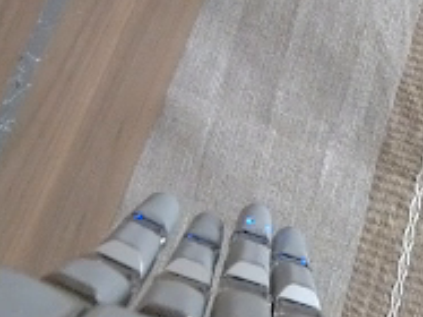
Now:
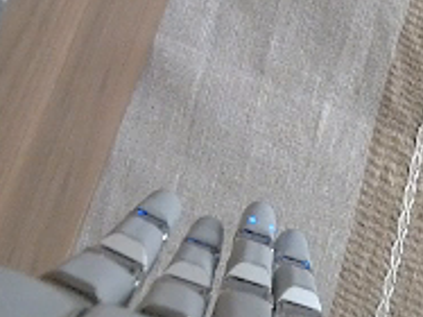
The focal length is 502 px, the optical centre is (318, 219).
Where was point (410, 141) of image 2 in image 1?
[409, 186]
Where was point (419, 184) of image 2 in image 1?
[418, 227]
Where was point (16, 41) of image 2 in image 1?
[46, 96]
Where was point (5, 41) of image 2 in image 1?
[36, 96]
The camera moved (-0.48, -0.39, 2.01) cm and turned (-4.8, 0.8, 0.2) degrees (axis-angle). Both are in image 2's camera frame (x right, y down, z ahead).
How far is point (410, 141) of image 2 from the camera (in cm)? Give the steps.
In image 1: (409, 186)
Lens distortion: small, but non-square pixels can throw off triangulation
Depth by eye ≈ 53.4 cm
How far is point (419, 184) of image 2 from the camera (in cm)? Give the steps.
In image 1: (418, 227)
Lens distortion: small
Without the rotation = (418, 227) rotated by (4.8, -0.8, -0.2) degrees = (411, 185)
Parallax in x = 411 - 419 = -8 px, too small to triangulate
Depth by eye ≈ 53.5 cm
